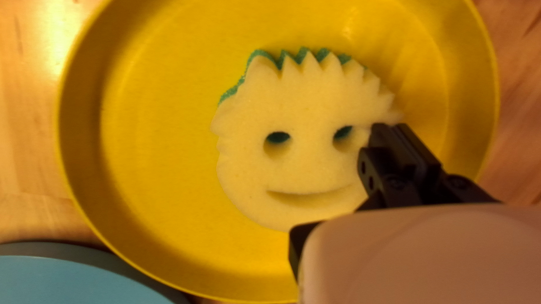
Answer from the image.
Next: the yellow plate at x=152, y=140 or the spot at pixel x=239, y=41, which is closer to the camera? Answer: spot at pixel x=239, y=41
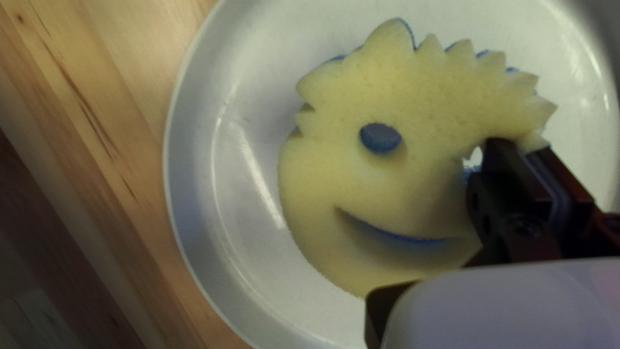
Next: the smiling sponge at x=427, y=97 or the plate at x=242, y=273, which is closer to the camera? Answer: smiling sponge
